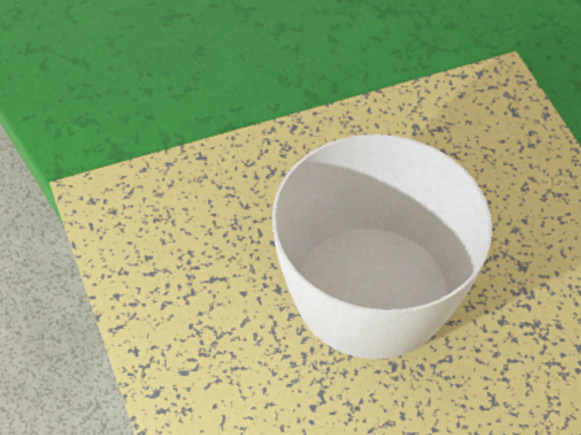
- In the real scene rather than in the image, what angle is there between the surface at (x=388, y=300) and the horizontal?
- around 0 deg
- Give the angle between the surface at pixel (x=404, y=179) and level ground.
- around 79 deg
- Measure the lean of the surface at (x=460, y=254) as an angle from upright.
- around 13 deg
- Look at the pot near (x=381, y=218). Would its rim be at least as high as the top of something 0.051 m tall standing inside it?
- yes
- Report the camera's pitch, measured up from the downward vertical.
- around 36 deg
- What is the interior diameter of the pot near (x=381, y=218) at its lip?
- around 0.138 m
